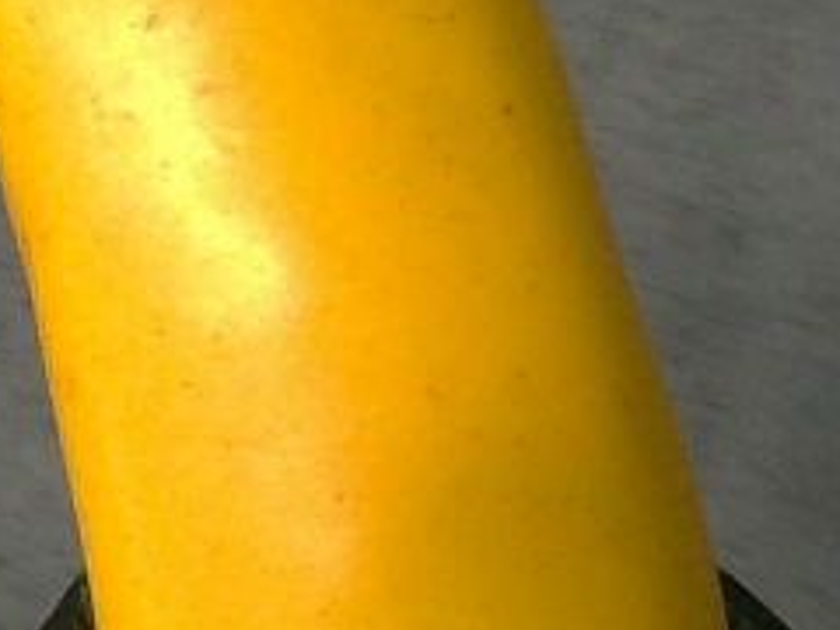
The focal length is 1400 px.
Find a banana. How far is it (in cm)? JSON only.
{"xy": [320, 337], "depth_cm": 7.0}
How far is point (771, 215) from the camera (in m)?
0.301
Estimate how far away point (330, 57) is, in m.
0.073
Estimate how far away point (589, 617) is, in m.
0.069
